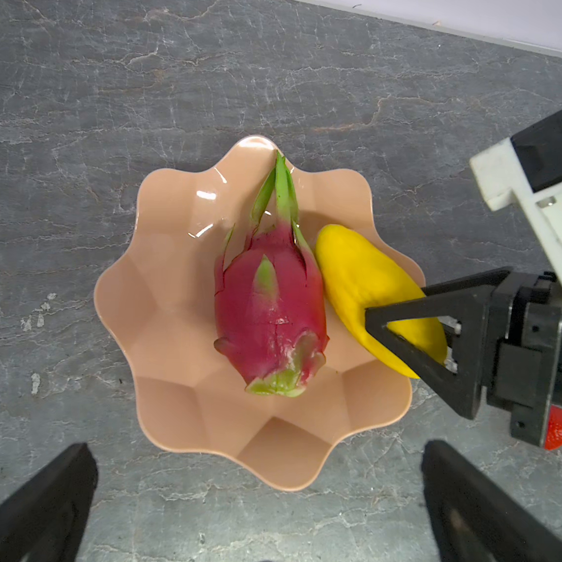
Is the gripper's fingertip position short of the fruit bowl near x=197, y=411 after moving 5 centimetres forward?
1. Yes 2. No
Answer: 1.
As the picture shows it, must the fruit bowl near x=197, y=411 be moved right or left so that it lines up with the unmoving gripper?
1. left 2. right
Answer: 2.
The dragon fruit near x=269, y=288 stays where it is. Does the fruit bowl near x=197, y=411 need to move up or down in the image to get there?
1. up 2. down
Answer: 1.
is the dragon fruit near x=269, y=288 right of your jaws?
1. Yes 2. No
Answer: 1.
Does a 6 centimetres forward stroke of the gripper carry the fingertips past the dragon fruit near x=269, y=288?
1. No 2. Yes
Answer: 1.
